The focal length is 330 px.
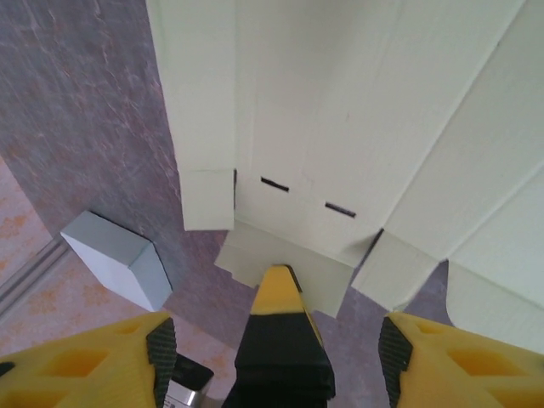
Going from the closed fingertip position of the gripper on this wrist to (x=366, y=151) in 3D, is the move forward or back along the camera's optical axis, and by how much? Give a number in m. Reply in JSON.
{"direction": "forward", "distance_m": 0.077}

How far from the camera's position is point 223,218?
0.794ft

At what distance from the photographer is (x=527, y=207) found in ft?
0.504

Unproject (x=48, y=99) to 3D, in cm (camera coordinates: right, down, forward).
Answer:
(-18.8, -8.5, 27.3)

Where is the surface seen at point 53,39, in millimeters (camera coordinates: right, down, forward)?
(-147, -107, 218)

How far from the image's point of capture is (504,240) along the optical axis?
172mm

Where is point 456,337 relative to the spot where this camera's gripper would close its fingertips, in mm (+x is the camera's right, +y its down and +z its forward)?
(39, -5, -21)

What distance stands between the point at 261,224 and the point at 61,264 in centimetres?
61.1

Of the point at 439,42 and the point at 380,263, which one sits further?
the point at 380,263

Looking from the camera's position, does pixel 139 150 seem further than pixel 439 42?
Yes

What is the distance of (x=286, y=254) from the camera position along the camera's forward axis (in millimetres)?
249

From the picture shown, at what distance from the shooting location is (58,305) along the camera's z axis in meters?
0.641

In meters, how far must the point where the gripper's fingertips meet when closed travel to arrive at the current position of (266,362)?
0.129

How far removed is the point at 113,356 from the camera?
2.57 inches

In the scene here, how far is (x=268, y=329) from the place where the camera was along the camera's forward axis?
8.24 inches

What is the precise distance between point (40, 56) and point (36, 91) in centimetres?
4.9

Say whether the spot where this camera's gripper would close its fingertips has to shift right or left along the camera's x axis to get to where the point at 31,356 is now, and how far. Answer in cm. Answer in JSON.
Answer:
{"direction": "left", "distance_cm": 4.9}

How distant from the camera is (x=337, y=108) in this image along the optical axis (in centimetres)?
16.0

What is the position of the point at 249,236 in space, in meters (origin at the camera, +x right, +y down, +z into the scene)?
(-0.020, 0.027, 0.257)

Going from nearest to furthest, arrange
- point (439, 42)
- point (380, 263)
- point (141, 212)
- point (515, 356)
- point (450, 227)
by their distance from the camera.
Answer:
point (515, 356)
point (439, 42)
point (450, 227)
point (380, 263)
point (141, 212)

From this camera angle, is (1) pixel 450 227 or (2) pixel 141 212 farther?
(2) pixel 141 212

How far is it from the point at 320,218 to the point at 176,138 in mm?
104

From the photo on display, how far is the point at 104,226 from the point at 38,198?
16.3 centimetres

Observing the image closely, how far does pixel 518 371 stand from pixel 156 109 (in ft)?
0.733

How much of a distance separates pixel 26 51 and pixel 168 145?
123 mm

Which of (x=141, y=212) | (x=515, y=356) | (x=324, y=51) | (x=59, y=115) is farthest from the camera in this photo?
(x=141, y=212)

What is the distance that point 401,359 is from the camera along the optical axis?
0.255 feet
